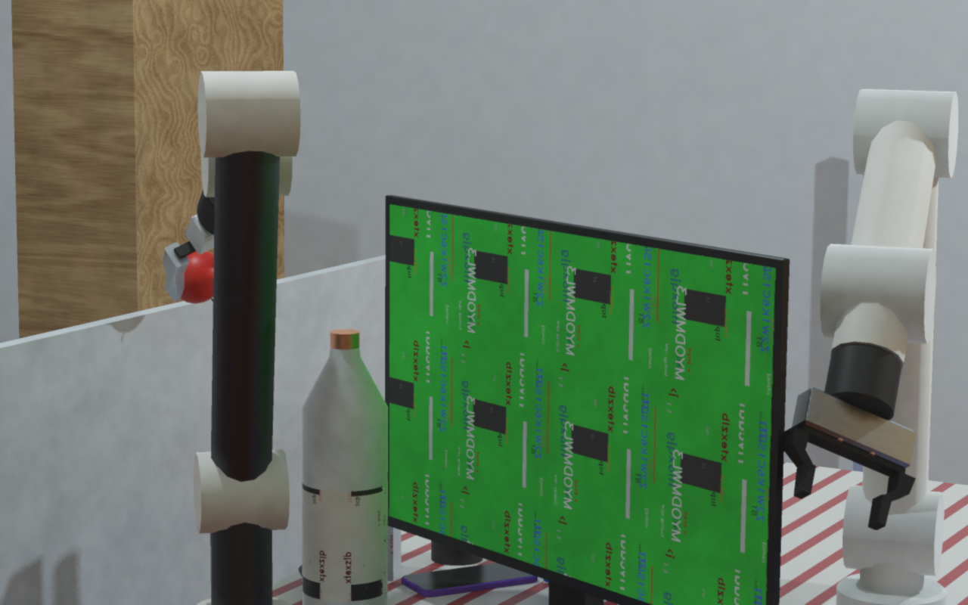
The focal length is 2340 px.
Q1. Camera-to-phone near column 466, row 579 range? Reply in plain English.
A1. Around 2.58 m.

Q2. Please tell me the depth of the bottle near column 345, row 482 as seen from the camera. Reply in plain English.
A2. About 2.36 m from the camera.

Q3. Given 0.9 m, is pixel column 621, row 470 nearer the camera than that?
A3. no

